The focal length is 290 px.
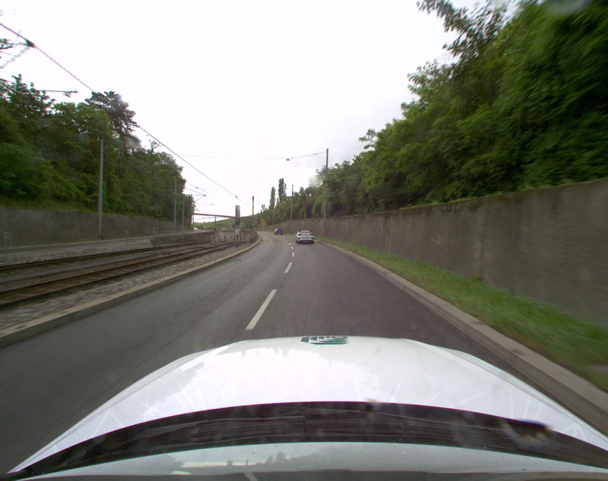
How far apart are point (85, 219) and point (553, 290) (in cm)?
3844

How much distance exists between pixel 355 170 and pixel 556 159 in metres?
22.5

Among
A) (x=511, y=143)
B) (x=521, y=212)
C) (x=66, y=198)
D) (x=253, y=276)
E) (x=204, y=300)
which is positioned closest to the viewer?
(x=521, y=212)

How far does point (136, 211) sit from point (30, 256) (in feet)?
120

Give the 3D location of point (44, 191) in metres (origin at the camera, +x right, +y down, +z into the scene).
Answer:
(-23.93, -4.55, 27.89)

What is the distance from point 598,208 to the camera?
357cm

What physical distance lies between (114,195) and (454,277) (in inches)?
1821

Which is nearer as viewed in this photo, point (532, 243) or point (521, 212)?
point (532, 243)

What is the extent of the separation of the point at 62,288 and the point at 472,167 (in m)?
13.1

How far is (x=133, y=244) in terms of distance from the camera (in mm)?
25404

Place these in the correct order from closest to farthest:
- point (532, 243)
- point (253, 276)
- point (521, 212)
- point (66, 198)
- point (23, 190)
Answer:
1. point (532, 243)
2. point (521, 212)
3. point (253, 276)
4. point (23, 190)
5. point (66, 198)

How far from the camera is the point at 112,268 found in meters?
12.3

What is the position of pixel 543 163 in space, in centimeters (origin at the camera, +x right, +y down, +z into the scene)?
(561, -177, 628)

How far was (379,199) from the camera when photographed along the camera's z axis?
20.0 m

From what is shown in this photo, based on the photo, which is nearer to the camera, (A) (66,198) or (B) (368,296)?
(B) (368,296)

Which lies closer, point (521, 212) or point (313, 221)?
point (521, 212)

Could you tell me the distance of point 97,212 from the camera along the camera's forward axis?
3376 centimetres

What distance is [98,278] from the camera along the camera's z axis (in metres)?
10.7

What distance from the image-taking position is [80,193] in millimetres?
33991

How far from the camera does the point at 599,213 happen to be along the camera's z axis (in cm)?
355

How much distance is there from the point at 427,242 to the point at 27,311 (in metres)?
9.85

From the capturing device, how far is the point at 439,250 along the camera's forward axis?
329 inches

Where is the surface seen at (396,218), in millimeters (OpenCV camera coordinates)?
(4319, -998, 12974)
